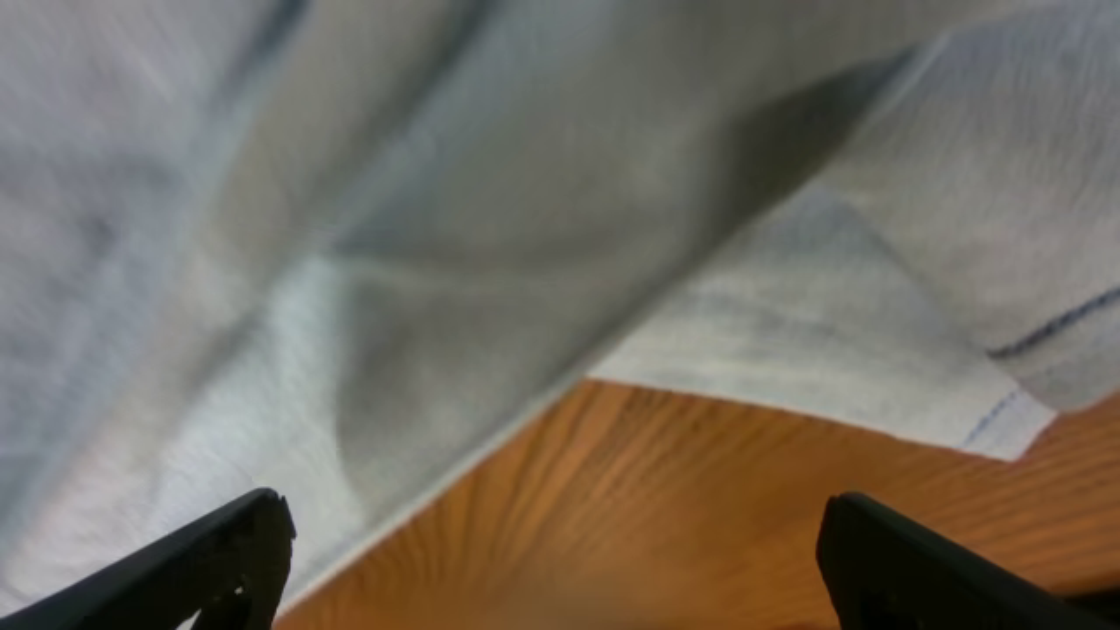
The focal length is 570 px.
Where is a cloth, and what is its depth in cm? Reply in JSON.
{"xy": [511, 156], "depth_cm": 12.6}
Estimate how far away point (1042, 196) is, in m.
0.104
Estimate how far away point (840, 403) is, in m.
0.152
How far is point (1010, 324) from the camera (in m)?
0.123
